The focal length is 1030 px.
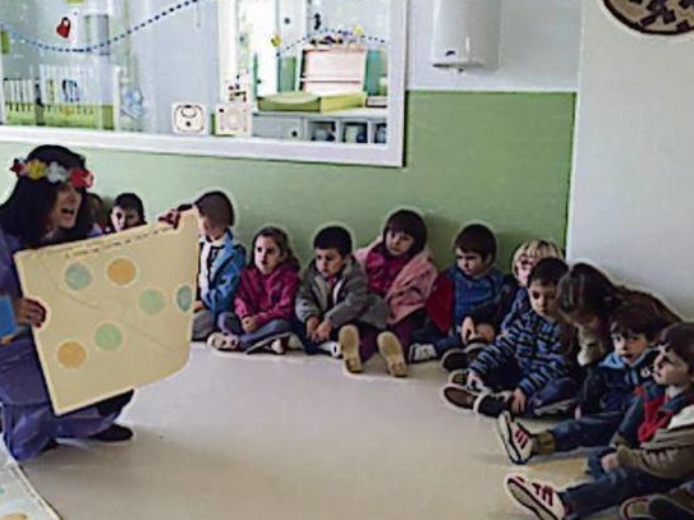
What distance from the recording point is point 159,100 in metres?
5.00

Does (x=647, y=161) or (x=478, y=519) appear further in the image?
(x=647, y=161)

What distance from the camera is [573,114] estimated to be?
3924 mm

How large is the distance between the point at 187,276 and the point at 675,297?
1.62 metres

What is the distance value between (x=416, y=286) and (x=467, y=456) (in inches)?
44.7

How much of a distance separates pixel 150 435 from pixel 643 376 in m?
1.49

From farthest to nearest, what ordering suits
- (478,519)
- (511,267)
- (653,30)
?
(511,267)
(653,30)
(478,519)

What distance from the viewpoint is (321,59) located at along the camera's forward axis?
15.3 feet

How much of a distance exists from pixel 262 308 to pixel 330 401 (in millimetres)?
835

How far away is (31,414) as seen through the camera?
298 centimetres

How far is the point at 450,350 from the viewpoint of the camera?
13.0 feet

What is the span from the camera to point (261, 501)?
276cm

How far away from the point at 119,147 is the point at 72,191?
86.6 inches

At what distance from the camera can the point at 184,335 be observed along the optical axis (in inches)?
122

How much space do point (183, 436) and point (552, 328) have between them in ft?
4.18

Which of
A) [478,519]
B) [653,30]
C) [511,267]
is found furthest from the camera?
[511,267]

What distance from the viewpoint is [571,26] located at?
387 centimetres

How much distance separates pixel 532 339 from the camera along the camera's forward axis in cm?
354

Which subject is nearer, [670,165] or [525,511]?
[525,511]

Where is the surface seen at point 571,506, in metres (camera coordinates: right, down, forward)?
(0.57, 0.63, 2.66)

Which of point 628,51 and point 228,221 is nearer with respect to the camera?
point 628,51

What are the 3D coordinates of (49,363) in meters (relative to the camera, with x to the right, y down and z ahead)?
(-0.82, 0.29, 2.80)

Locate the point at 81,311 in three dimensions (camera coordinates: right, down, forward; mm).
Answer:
(-747, 144, 2849)
